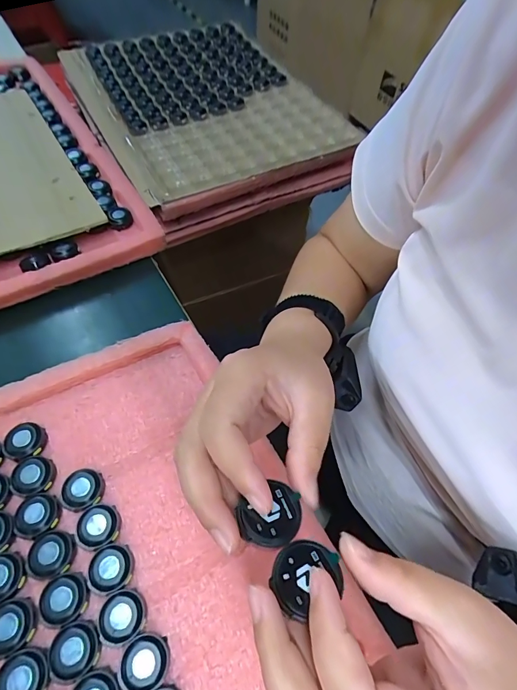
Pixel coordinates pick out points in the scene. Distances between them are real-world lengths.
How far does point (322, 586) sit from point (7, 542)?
0.242 metres

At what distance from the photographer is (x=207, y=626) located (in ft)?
0.840

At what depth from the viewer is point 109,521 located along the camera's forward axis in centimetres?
27.6

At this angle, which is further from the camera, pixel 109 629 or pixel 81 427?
pixel 81 427

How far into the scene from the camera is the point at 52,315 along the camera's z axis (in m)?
0.408

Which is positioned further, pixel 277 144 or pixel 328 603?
pixel 277 144

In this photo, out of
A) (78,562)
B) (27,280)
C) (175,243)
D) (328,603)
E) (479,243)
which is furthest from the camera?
(175,243)

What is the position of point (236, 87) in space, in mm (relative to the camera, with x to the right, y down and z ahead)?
(-43, -496, 724)

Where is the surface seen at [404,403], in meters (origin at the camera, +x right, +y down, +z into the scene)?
(0.110, 0.044, 0.284)

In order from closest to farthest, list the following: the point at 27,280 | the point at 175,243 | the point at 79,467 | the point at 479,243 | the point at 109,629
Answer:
1. the point at 479,243
2. the point at 109,629
3. the point at 79,467
4. the point at 27,280
5. the point at 175,243

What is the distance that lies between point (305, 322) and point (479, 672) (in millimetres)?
206

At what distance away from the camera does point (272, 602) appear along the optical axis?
0.147 metres

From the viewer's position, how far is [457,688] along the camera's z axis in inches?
5.23

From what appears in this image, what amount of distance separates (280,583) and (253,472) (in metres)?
0.045

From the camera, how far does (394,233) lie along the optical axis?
0.301 m

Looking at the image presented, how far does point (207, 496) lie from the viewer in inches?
6.57

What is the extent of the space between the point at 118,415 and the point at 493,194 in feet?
1.044

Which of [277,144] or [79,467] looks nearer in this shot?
[79,467]

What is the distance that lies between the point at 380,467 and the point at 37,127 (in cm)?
60.2

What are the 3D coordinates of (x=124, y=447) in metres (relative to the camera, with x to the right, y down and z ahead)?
(-0.113, 0.086, 0.318)

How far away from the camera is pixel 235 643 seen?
0.828ft

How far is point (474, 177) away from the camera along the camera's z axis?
222 mm

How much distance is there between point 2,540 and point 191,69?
0.851 metres
